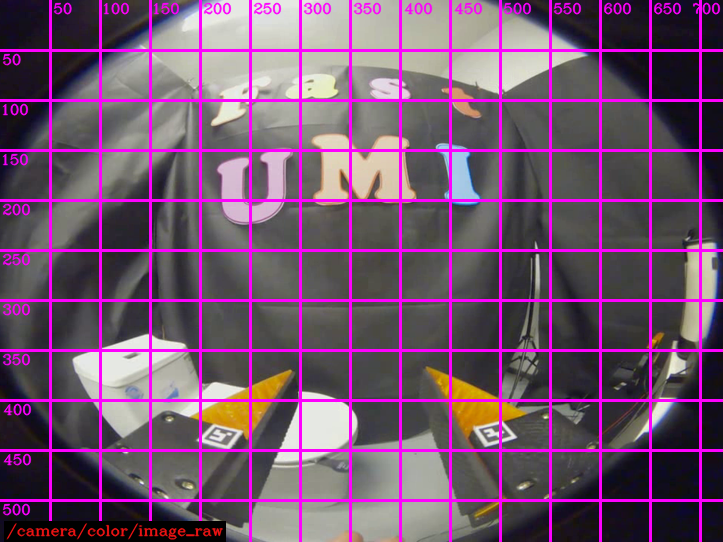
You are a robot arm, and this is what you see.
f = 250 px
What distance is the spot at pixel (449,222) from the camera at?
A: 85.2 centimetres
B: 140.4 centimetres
A
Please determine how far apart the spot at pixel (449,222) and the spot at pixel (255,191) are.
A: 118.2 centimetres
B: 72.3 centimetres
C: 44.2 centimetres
B
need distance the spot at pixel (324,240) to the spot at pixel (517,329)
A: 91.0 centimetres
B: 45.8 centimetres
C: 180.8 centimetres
A
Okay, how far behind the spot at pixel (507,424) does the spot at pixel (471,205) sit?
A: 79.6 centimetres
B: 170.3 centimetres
A
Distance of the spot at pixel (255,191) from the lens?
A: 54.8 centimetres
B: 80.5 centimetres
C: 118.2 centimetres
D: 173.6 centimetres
B
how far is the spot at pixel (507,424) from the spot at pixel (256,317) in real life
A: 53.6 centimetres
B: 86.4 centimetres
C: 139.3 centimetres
B
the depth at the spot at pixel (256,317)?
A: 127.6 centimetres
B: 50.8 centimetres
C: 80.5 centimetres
C
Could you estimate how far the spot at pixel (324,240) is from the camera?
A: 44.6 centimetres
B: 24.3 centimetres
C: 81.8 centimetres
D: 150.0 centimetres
C
